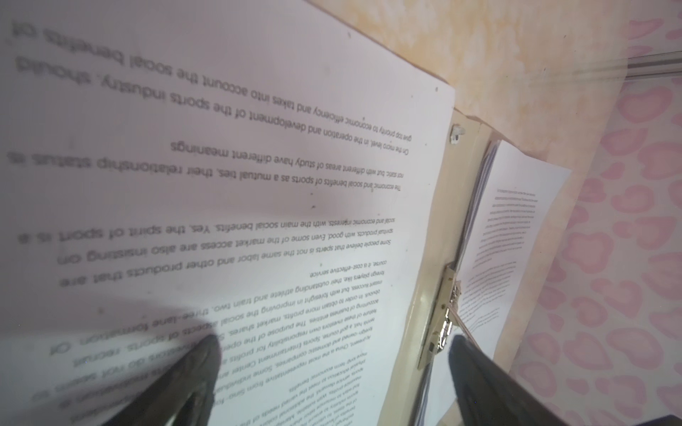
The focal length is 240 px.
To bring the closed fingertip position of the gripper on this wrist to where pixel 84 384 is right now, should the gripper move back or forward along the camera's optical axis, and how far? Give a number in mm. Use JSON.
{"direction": "back", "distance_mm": 19}

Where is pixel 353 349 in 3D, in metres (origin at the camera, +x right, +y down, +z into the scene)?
(0.013, 0.084, 0.157)

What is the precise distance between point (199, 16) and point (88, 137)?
0.143ft

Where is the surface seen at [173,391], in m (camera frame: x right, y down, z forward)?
(-0.046, 0.048, 0.069)

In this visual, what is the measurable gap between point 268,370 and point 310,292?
0.041 m

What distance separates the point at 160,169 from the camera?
0.237ft

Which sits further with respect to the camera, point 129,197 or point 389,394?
point 389,394

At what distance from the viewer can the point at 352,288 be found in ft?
0.459

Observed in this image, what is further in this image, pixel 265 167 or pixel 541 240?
pixel 541 240

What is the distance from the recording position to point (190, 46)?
70 millimetres

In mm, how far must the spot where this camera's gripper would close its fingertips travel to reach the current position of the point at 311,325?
36

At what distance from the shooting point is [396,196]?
0.469ft

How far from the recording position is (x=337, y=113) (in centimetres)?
10.5

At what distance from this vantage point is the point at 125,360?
0.263ft

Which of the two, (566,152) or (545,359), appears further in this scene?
(545,359)

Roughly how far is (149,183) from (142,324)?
45mm

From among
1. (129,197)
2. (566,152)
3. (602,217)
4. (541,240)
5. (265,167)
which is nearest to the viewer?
(129,197)

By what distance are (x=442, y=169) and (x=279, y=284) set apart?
0.129 metres

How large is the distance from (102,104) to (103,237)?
0.034m

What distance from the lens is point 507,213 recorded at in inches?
10.21

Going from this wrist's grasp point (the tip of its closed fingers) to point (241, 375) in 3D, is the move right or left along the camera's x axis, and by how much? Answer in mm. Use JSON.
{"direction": "left", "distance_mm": 41}

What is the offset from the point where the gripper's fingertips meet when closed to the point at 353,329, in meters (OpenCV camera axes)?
(0.013, 0.018, 0.057)

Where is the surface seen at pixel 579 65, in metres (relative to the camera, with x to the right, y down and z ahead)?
(0.300, -0.168, 0.291)

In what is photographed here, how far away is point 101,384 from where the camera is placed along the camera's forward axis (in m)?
0.078

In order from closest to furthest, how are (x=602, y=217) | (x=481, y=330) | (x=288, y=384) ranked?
1. (x=288, y=384)
2. (x=481, y=330)
3. (x=602, y=217)

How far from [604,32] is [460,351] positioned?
0.470 meters

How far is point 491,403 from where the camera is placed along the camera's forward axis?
0.232 feet
